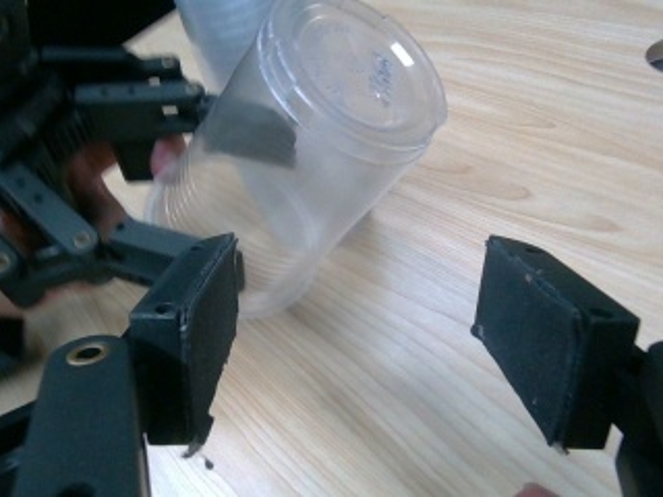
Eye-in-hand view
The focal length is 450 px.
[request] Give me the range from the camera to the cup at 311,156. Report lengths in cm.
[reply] From the lens, the cup at 311,156 is about 11.3 cm away.
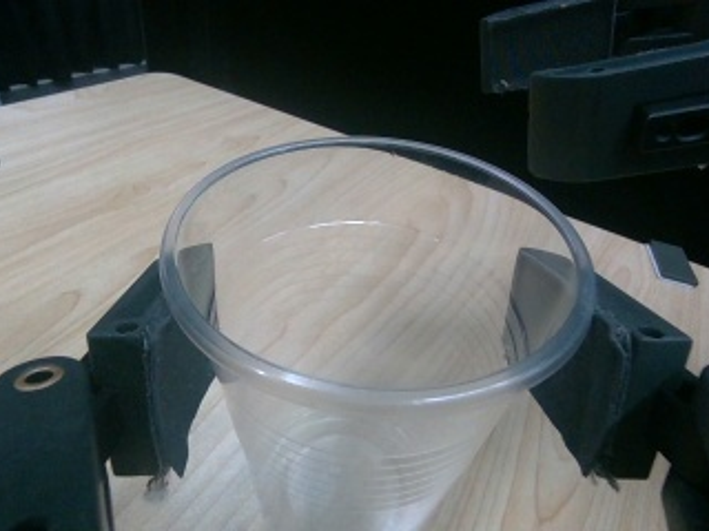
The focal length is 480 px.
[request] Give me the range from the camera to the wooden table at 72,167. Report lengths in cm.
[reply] From the lens, the wooden table at 72,167 is about 32.3 cm away.
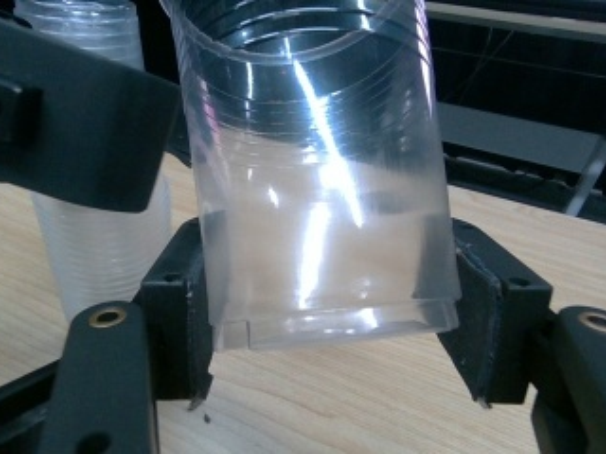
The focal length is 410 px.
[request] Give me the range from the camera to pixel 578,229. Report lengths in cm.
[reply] From the lens, pixel 578,229 is about 43.8 cm away.
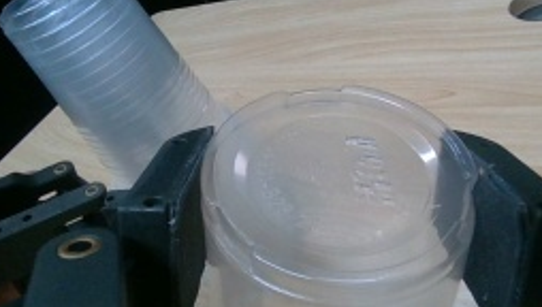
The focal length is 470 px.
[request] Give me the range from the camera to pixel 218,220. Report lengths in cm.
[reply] From the lens, pixel 218,220 is about 7.6 cm away.
